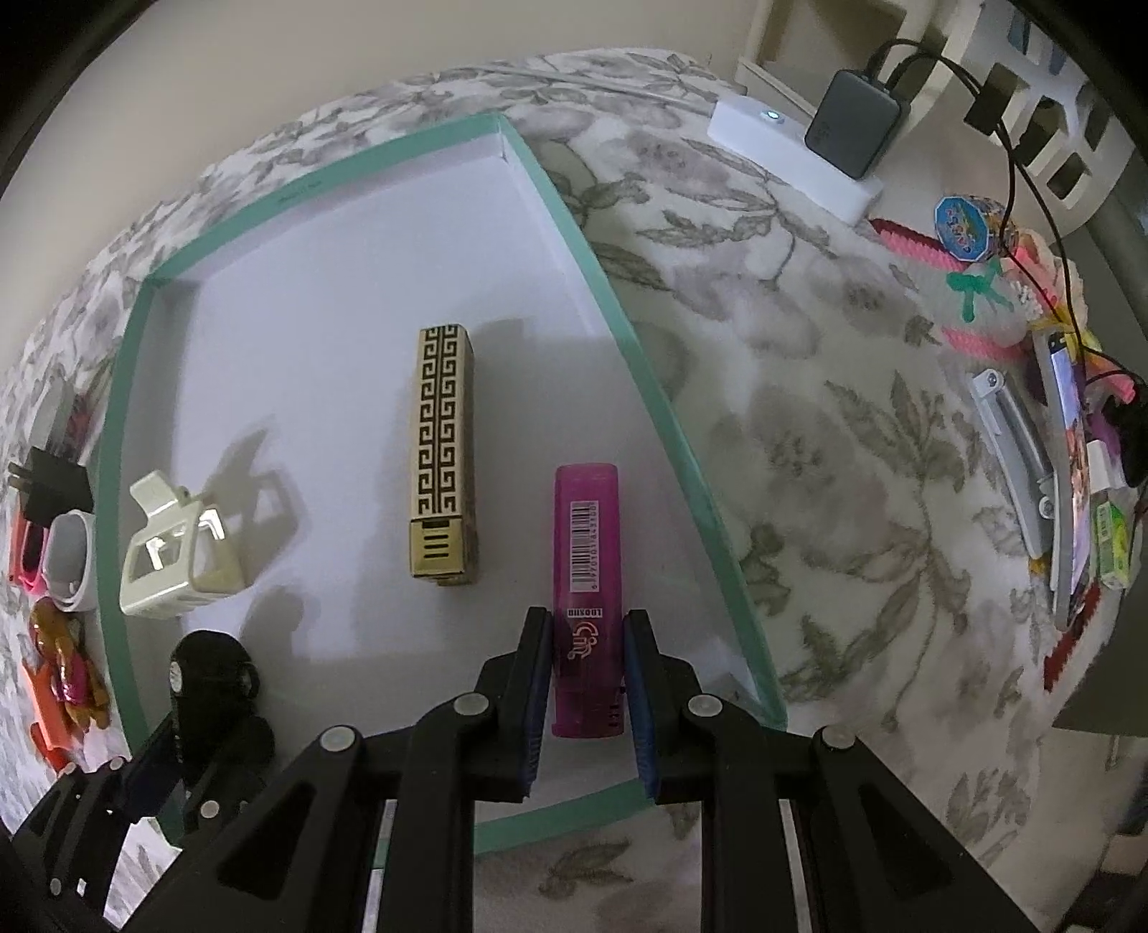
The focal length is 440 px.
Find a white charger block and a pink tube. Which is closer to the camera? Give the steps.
White charger block: pixel (839, 192), depth ~ 17.8 cm
Pink tube: pixel (587, 536), depth ~ 12.2 cm
Comparison: 12.2 < 17.8
Answer: pink tube
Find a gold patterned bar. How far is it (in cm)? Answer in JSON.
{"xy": [444, 536], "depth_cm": 11.4}
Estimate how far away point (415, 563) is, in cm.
11.2
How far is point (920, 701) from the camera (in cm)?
12.8
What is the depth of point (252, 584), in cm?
12.7
